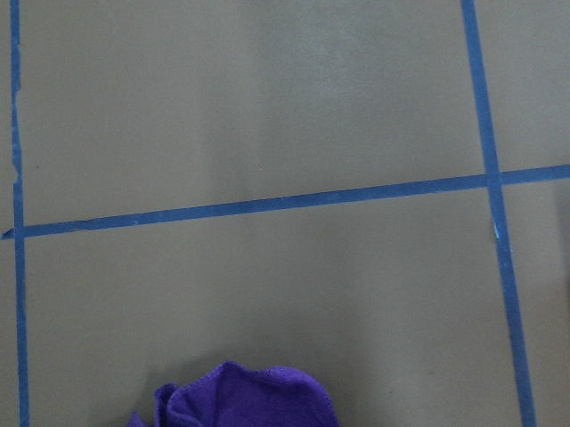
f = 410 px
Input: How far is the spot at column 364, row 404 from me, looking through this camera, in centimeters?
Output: Roughly 31.1 cm from the viewpoint.
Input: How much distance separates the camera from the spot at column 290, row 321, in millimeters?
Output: It's roughly 324 mm from the lens.
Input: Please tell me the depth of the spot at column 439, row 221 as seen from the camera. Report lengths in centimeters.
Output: It's 31.2 cm away.
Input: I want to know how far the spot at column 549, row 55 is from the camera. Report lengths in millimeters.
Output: 308 mm or so.
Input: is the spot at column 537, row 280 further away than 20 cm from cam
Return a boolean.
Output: true
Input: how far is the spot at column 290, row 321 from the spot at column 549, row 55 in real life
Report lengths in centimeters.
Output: Around 28.3 cm, point to point.
